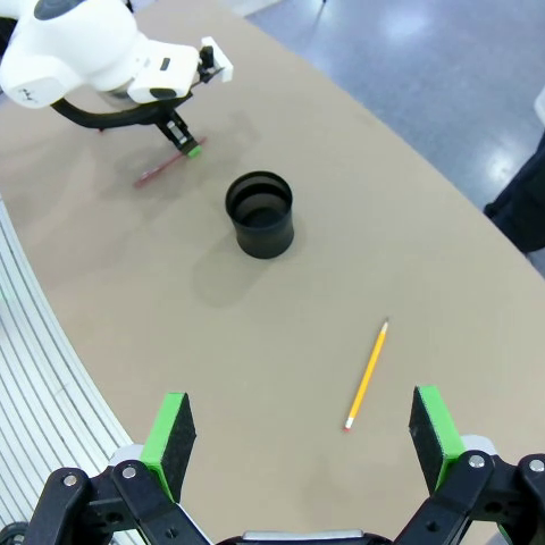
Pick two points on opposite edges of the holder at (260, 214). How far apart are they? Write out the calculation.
Actual span: about 11.9 cm
Edges: (257, 170), (261, 258)
Apparent span = sqrt((261 - 257)^2 + (258 - 170)^2) = 88 px
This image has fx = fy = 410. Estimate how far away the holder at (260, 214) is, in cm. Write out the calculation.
Distance = focal length * actual span / apparent span = 410 * 11.9 / 88 = 55.4 cm
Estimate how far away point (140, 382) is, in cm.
52.3
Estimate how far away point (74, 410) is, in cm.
63.8
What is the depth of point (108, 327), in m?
0.55
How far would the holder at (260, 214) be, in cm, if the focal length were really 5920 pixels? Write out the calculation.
Distance = focal length * actual span / apparent span = 5920 * 11.9 / 88 = 800.5 cm
